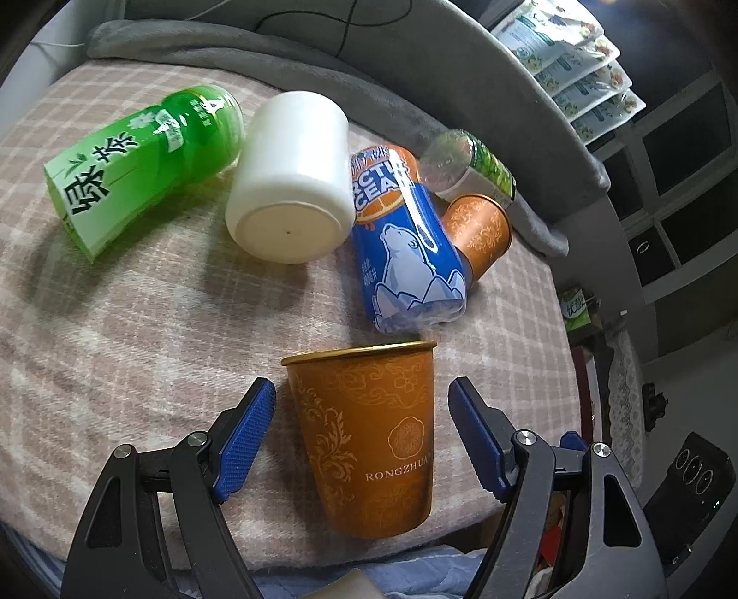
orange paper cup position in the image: (376, 438)
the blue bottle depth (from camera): 155 mm
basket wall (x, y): not visible
